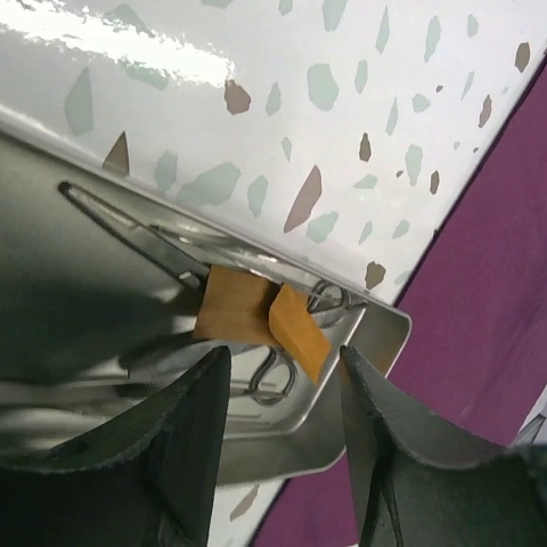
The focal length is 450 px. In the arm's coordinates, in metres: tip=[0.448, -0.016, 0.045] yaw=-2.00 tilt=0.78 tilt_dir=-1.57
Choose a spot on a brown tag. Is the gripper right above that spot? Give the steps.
Brown tag: at (294, 327)
Going straight down, the gripper lands at: (242, 317)
Offset right in the image ~ 0.021 m
Offset up in the image ~ -0.013 m
Image right, in the arm's axes = (cos(yaw), sin(yaw)) = (cos(-2.00), sin(-2.00)) = (-0.416, -0.909)
Image up, in the arm's axes = (-sin(yaw), cos(yaw)) = (0.909, -0.416)
Move = offset right * image right + offset up * image up = 0.021 * (-0.416, -0.909) + (-0.013) * (0.909, -0.416) = (-0.021, -0.014) m
New position = tip + move = (0.448, -0.016) + (-0.021, -0.014) = (0.427, -0.030) m
Distance to move = sqrt((-0.021)**2 + (-0.014)**2) = 0.025 m
Lined up (within 0.02 m)? 0.025 >= 0.02, so no
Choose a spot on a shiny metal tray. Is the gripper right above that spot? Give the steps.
Shiny metal tray: at (46, 299)
Going straight down, the gripper lands at: (242, 317)
Offset right in the image ~ -0.058 m
Offset up in the image ~ 0.031 m
Image right, in the arm's axes = (cos(yaw), sin(yaw)) = (cos(-2.00), sin(-2.00)) = (-0.416, -0.909)
Image up, in the arm's axes = (-sin(yaw), cos(yaw)) = (0.909, -0.416)
Move = offset right * image right + offset up * image up = -0.058 * (-0.416, -0.909) + 0.031 * (0.909, -0.416) = (0.052, 0.040) m
New position = tip + move = (0.448, -0.016) + (0.052, 0.040) = (0.500, 0.024) m
Distance to move = sqrt(0.052**2 + 0.040**2) = 0.066 m
Lined up (within 0.02 m)? 0.066 >= 0.02, so no
